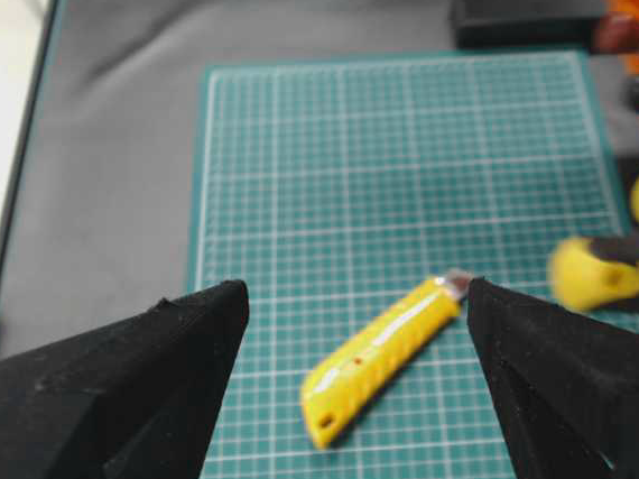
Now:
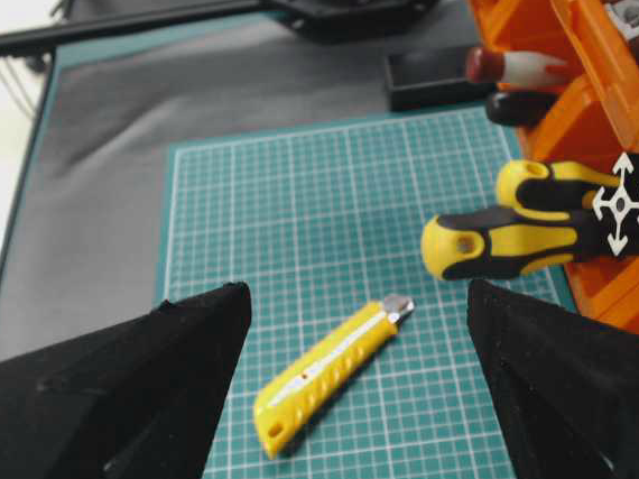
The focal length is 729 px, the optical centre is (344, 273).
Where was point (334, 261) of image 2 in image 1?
[389, 225]
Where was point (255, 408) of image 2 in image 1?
[301, 391]
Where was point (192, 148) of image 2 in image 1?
[229, 73]
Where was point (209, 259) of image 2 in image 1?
[249, 211]
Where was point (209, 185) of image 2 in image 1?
[248, 121]
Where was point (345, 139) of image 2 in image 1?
[404, 78]
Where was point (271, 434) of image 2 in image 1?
[322, 424]
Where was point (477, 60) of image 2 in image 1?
[613, 29]
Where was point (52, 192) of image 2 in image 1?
[68, 112]
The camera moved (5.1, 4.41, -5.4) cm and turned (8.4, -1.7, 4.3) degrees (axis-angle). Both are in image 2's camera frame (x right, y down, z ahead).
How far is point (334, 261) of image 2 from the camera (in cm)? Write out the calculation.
In image 1: (389, 225)
Lens distortion: small
Corrected for the turn = (389, 225) rotated by (-8.4, 1.7, -4.3) degrees = (411, 328)
Disparity in x = 411 - 334 = 77 px
Pixels from centre = 411 - 344 = 67 px
Depth = (focal length * move right - pixels from centre * move ahead) / disparity = (729 * 5.1 - 67 * (-5.4)) / 77 = (3717.9 - (-361.8)) / 77 = 4079.7 / 77 = 53.0 cm
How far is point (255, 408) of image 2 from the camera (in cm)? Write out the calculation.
In image 1: (301, 391)
Lens distortion: small
Corrected for the turn = (301, 391) rotated by (-8.4, 1.7, -4.3) degrees = (335, 506)
Disparity in y = 506 - 408 = 98 px
Pixels from centre = 506 - 273 = 233 px
Depth = (focal length * move down - pixels from centre * move ahead) / disparity = (729 * 4.41 - 233 * (-5.4)) / 98 = (3214.89 - (-1258.2)) / 98 = 4473.09 / 98 = 45.6 cm
